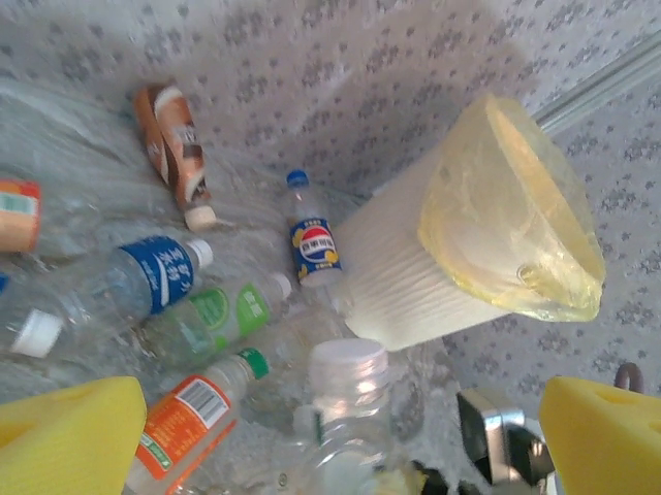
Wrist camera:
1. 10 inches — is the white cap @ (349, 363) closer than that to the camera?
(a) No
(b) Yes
b
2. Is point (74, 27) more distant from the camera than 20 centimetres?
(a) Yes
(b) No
a
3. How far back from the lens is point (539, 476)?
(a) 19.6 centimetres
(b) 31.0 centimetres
a
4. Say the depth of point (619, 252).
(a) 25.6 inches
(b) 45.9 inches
a
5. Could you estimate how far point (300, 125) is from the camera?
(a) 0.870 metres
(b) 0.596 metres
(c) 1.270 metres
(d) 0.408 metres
b
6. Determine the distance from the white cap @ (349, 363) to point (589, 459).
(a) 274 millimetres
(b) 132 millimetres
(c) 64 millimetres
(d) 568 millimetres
b
